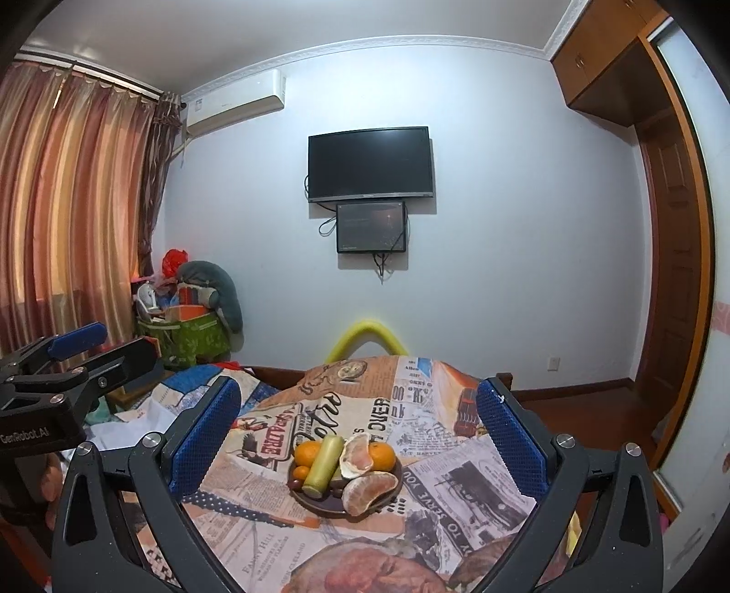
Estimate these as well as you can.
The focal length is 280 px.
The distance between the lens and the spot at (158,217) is 1.84 m.
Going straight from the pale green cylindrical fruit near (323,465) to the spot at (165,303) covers 1.76 m.
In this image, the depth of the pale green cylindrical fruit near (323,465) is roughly 0.39 m.
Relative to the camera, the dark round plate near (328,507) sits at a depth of 0.34 m.
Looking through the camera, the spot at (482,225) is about 1.49 m away.
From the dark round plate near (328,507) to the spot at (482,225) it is 1.58 m.
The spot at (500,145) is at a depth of 1.37 m.
